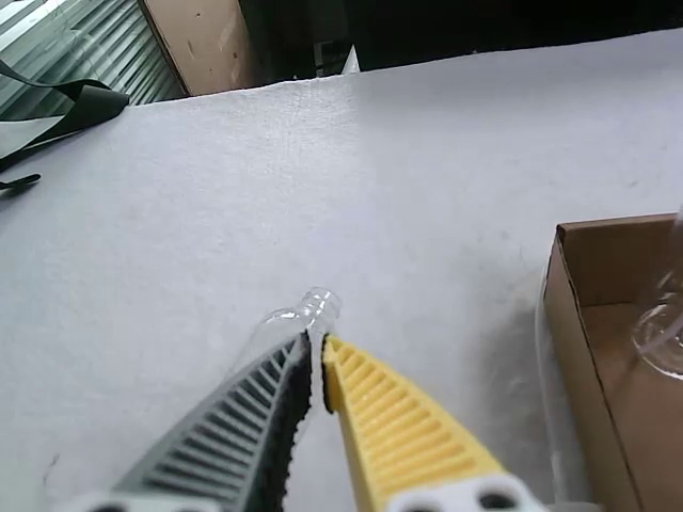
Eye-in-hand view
real distance the surface at [576, 152] to the surface at [483, 246]: 10.7 cm.
the surface at [25, 316] depth: 29.9 cm.
measured depth of the surface at [487, 261]: 26.5 cm.
the surface at [116, 373] depth estimate: 25.5 cm.
sensor-to-surface at [438, 113] distance: 37.8 cm.
